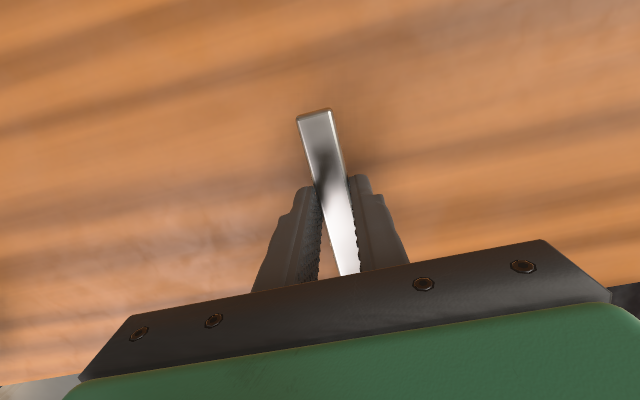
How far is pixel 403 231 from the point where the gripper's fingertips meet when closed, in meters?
0.070

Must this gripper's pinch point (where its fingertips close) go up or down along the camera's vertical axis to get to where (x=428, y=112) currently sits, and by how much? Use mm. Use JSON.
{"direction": "up", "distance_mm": 55}

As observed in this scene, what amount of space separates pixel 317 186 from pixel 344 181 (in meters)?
0.017

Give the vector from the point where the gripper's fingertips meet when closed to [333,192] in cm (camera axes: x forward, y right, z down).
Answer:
(-0.5, -0.1, -0.3)

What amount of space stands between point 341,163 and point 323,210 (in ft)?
0.106

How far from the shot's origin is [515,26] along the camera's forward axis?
17.0cm

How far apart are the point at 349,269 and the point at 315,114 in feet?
0.342

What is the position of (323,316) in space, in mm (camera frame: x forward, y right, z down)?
(64, 1, 25)

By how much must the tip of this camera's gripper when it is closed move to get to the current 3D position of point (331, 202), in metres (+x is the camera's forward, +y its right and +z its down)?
(-0.003, -0.002, 0.003)

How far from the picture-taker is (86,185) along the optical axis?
22.0 cm

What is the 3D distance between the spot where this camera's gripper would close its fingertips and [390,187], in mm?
48

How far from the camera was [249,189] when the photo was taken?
216mm

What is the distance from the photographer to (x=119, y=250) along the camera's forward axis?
0.241m

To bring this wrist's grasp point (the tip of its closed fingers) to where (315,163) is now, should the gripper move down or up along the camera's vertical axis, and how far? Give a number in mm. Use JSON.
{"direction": "up", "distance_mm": 20}

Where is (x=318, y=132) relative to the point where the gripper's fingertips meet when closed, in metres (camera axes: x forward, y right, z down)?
(-0.019, -0.010, -0.037)

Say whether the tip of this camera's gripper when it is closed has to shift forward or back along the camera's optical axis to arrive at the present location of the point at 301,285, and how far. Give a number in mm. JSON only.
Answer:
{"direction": "back", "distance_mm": 109}

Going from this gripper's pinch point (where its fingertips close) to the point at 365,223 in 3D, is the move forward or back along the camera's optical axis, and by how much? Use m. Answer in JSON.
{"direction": "back", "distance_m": 0.067}

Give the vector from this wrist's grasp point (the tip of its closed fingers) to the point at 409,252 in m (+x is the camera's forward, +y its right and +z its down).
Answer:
(0.045, 0.060, 0.042)

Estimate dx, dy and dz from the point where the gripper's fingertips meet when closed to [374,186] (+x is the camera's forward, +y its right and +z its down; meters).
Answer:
(0.025, 0.029, -0.009)

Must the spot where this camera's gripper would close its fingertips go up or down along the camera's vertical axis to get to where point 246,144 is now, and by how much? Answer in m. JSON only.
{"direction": "up", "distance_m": 0.037}
